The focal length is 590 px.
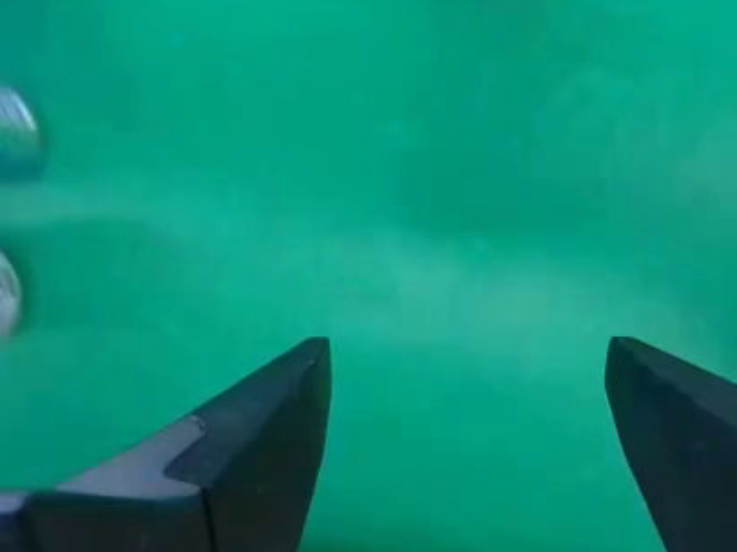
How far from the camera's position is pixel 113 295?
14.08 inches

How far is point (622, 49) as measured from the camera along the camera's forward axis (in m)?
0.276

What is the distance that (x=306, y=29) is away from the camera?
31.2 cm

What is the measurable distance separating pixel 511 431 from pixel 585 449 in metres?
0.041

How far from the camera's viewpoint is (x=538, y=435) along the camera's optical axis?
310 mm

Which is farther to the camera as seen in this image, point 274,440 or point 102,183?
point 102,183

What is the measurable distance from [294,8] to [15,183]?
0.195m

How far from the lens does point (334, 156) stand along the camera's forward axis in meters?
0.316

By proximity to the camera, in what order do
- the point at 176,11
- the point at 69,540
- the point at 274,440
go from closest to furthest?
the point at 69,540
the point at 274,440
the point at 176,11

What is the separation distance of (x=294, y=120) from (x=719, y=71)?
216mm

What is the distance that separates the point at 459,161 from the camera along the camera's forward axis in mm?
301

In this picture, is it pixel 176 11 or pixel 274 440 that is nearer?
pixel 274 440

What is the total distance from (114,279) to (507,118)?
23.9 centimetres

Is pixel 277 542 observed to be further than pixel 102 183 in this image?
No

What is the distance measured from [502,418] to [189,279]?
191 millimetres

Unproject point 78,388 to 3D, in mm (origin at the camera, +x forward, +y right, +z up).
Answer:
(371, -172, -67)

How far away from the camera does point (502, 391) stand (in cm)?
31.2

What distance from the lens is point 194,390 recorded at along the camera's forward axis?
354 mm

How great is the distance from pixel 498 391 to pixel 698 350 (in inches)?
4.13

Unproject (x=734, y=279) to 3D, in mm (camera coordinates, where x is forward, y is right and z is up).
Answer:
(277, 183, -2)

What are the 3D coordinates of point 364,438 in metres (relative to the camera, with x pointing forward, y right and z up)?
(0.334, -0.001, -0.091)

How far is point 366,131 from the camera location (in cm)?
31.0

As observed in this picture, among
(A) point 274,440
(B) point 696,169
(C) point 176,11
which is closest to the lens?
(A) point 274,440
